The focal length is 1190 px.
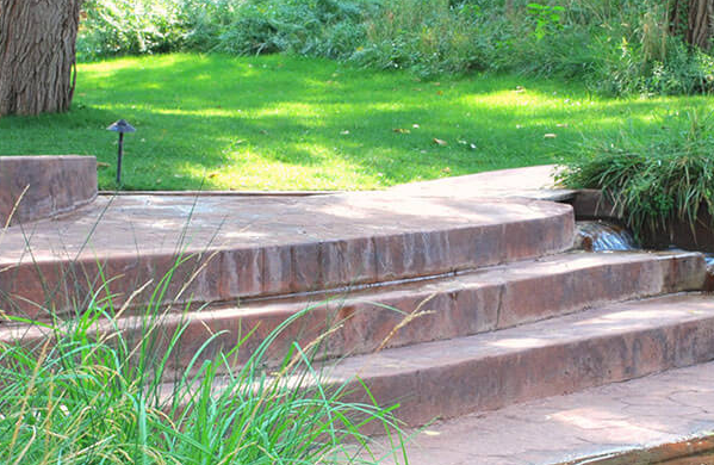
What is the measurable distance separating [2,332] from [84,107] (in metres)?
6.11

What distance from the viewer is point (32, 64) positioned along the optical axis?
359 inches

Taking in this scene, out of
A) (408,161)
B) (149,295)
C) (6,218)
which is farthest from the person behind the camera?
(408,161)

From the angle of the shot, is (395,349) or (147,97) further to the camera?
(147,97)

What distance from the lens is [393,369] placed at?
163 inches

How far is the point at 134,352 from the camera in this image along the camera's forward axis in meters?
2.92

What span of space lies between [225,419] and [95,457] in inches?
13.0

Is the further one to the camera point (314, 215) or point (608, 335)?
point (314, 215)

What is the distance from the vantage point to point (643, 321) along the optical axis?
512 centimetres

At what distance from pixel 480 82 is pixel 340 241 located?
26.0 feet

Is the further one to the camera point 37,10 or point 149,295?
point 37,10

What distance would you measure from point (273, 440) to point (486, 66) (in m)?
10.7

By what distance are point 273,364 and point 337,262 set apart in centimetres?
77

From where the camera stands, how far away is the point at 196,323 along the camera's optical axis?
13.3 feet

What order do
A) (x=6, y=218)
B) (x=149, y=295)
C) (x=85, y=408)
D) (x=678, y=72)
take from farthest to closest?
1. (x=678, y=72)
2. (x=6, y=218)
3. (x=149, y=295)
4. (x=85, y=408)

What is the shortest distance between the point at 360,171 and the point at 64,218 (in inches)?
113

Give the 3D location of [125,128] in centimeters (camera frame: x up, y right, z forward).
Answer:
(54, -120, 632)

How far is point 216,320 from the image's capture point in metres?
4.15

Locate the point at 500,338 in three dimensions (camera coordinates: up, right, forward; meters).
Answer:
(-0.42, 0.58, 4.77)

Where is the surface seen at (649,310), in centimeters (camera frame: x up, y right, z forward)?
(-36, 134, 541)

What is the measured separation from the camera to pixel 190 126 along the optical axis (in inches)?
385

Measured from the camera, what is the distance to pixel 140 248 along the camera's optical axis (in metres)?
4.53

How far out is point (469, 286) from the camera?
4936 millimetres
